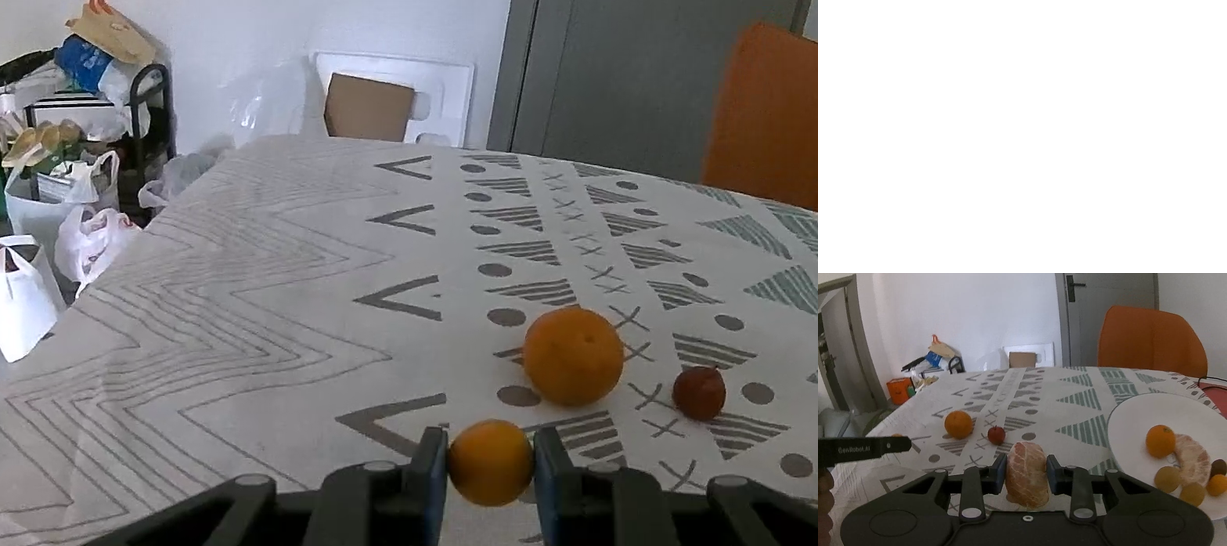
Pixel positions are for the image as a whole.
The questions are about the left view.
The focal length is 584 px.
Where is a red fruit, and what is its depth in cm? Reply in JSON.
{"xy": [698, 392], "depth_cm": 24.5}
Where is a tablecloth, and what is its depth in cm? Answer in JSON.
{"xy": [226, 290], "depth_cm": 26.9}
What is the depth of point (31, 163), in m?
1.209
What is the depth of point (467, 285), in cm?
30.0
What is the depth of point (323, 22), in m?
1.445
